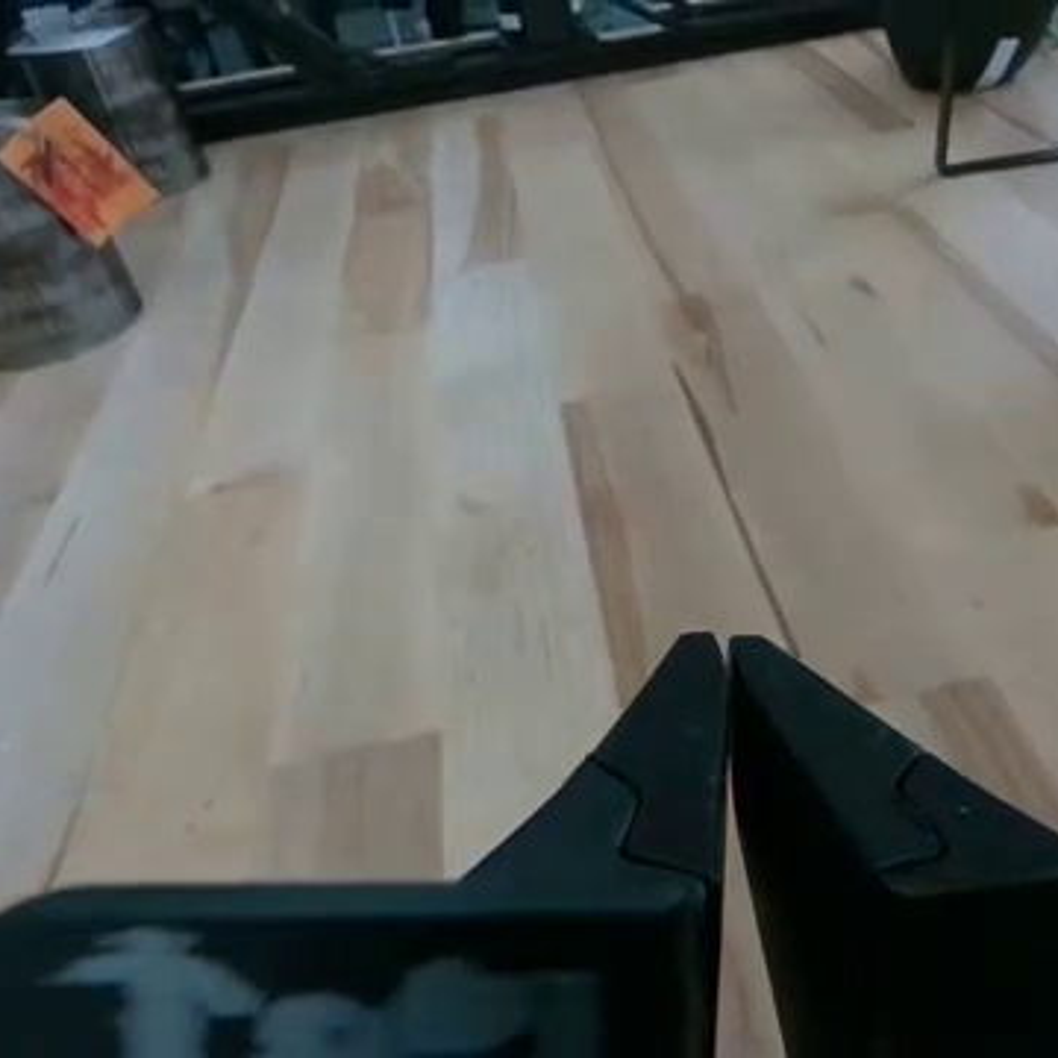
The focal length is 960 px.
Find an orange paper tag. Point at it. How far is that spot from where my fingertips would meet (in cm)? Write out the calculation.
Where the fingertips would meet: pixel (742, 685), depth: about 10.9 cm
Orange paper tag: pixel (57, 157), depth: about 38.0 cm
Forward = object depth - fingertip depth = 38.0 - 10.9 = 27.1 cm
Right of the fingertips: about -24.9 cm
Down from the fingertips: about -16.6 cm
Straight-line distance = sqrt(forward^2 + right^2 + down^2) = sqrt(27.1^2 + (-24.9)^2 + (-16.6)^2) = 40.4 cm
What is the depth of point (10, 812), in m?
0.23
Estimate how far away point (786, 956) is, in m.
0.08
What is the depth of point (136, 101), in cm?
52.8
